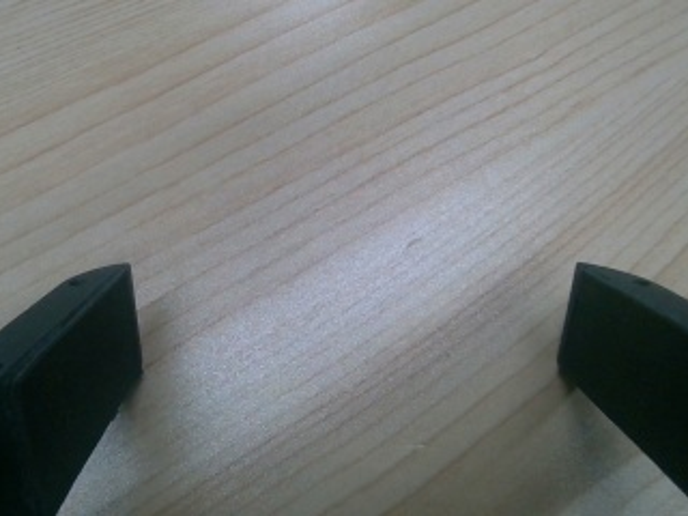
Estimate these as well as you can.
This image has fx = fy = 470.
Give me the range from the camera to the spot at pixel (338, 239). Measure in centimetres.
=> The spot at pixel (338, 239) is at a depth of 11.4 cm.
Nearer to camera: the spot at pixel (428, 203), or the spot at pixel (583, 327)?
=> In this photo, of the spot at pixel (428, 203) and the spot at pixel (583, 327), the one closer to the camera is the spot at pixel (583, 327).
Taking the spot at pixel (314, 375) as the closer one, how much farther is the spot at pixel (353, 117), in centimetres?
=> The spot at pixel (353, 117) is farther from the camera than the spot at pixel (314, 375) by 2.6 cm.
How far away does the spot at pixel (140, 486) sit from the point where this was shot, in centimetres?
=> The camera is separated from the spot at pixel (140, 486) by 9.0 cm.
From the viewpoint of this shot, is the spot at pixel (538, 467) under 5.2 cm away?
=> no
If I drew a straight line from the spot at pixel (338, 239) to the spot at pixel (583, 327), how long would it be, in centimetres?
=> The distance separating the spot at pixel (338, 239) and the spot at pixel (583, 327) is roughly 5.4 cm.
